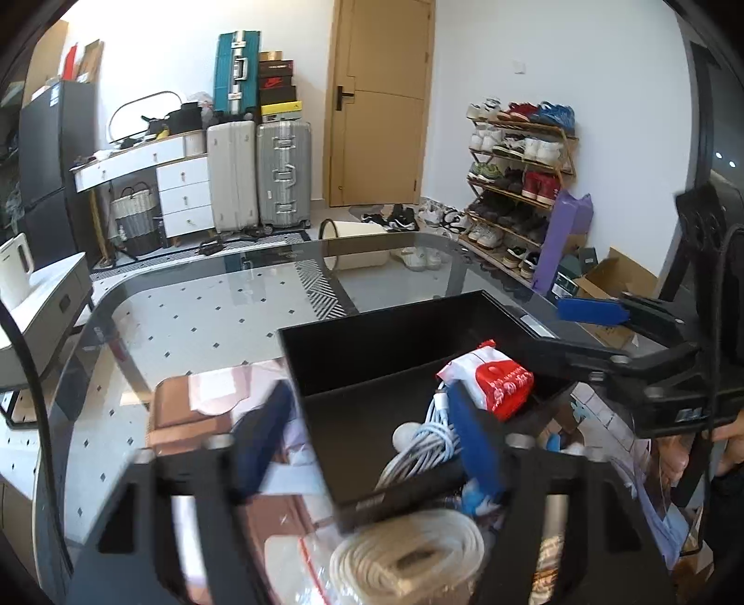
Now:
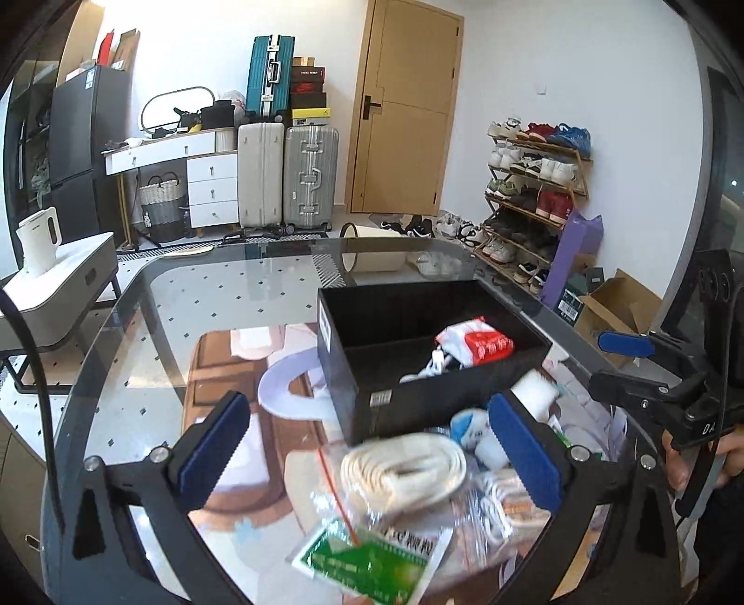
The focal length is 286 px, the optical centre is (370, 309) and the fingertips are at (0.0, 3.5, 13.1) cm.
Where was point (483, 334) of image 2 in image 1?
[497, 367]
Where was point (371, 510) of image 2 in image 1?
out of view
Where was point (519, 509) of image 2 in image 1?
[546, 580]
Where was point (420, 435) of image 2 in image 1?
[424, 514]
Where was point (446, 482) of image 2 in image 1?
[459, 569]
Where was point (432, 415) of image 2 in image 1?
[439, 486]
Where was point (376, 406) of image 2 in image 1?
[365, 508]
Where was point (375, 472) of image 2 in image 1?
[372, 571]
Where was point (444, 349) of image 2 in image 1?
[449, 390]
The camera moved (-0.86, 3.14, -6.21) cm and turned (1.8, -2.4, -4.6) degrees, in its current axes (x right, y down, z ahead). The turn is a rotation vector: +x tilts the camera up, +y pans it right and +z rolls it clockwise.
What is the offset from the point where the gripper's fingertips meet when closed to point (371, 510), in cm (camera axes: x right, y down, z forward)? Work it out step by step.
Same point in image 1: out of view, so can't triangulate
Depth by eye ≈ 13.3 cm
Right of the camera ≈ 0.0 cm
Down from the camera ≈ 11.4 cm
From the fingertips = (right, down, depth) - fingertips = (0.0, 11.4, 13.3) - (0.0, 3.5, 13.1) = (0.0, 7.9, 0.2) cm
Between the fingers? no
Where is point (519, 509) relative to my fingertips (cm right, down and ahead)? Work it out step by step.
Same point in image 1: (546, 580)
Lens distortion: too large to triangulate
Depth by eye ≈ 13.4 cm
Right of the camera ≈ 9.7 cm
Down from the camera ≈ 13.1 cm
From the fingertips = (right, down, depth) - fingertips = (9.7, 13.1, 13.4) - (0.0, 3.5, 13.1) = (9.7, 9.6, 0.3) cm
Between the fingers? no
